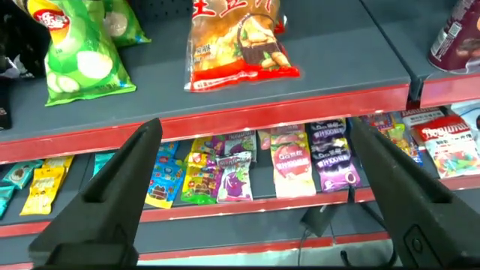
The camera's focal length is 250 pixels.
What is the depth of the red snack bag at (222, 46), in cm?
40.3
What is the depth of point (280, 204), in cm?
71.6
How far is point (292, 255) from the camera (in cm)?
101.9
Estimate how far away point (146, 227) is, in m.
1.105
